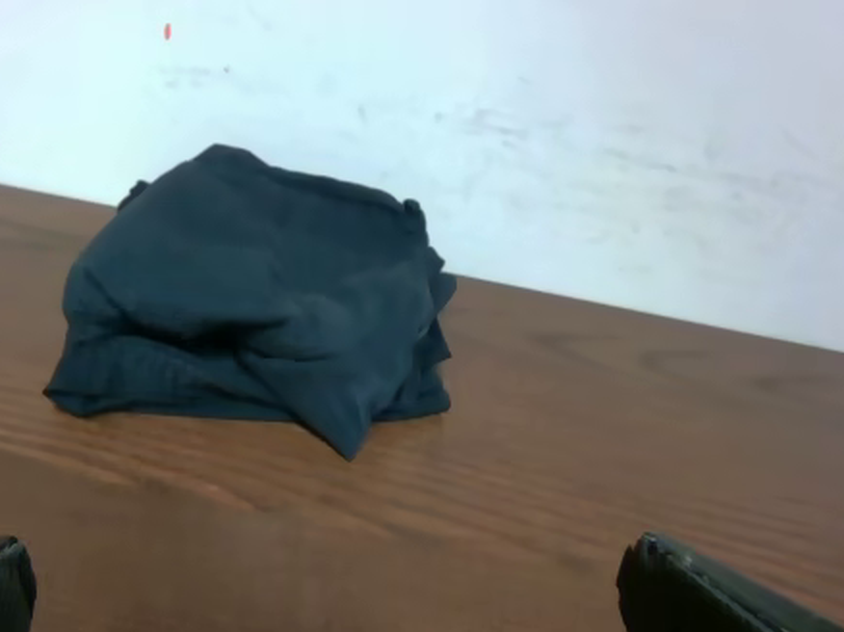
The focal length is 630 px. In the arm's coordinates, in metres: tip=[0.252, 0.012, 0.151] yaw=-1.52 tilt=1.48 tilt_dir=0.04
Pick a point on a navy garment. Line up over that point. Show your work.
Navy garment: at (259, 289)
Spot straight below the gripper: below the picture
Gap right in the picture: about -0.025 m
Gap up in the picture: about 0.261 m
Picture right, in the arm's axes = (cos(yaw), sin(yaw)) = (cos(-1.52), sin(-1.52)) = (0.051, -0.999)
Picture up, in the arm's axes = (-sin(yaw), cos(yaw)) = (0.999, 0.051)
Move = gap right * picture right + gap up * picture up = -0.025 * (0.051, -0.999) + 0.261 * (0.999, 0.051) = (0.259, 0.038) m
Goal = tip + move = (0.252, 0.012) + (0.259, 0.038) = (0.511, 0.050) m
Distance to move = sqrt(0.259^2 + 0.038^2) = 0.262 m
Lined up to begin with (within 0.02 m)? 0.262 >= 0.02, so no
